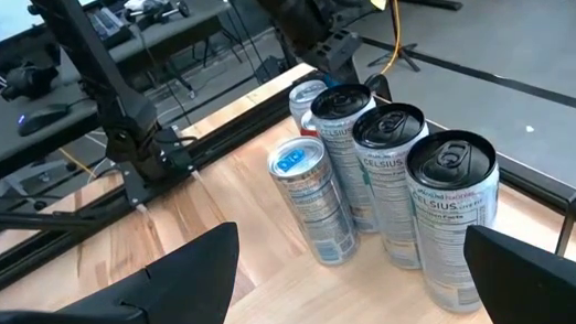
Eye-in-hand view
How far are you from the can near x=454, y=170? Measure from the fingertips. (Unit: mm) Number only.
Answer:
128
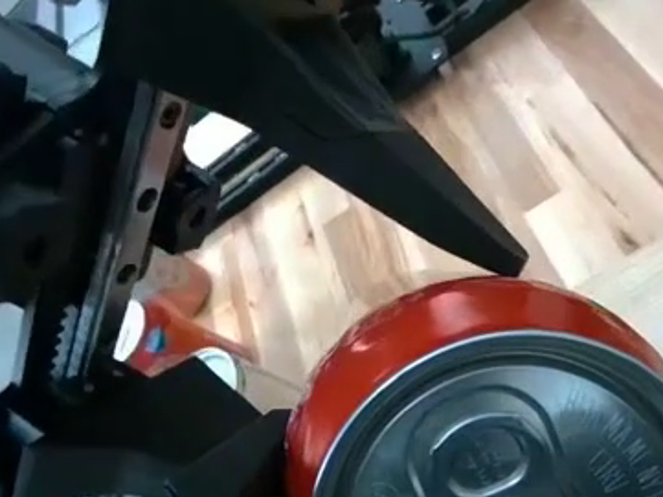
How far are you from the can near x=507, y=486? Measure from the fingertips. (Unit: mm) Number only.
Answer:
33
